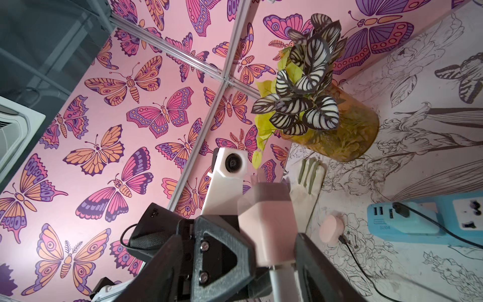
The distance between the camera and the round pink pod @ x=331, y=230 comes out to 14.5 in.
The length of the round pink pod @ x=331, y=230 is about 2.3 in.
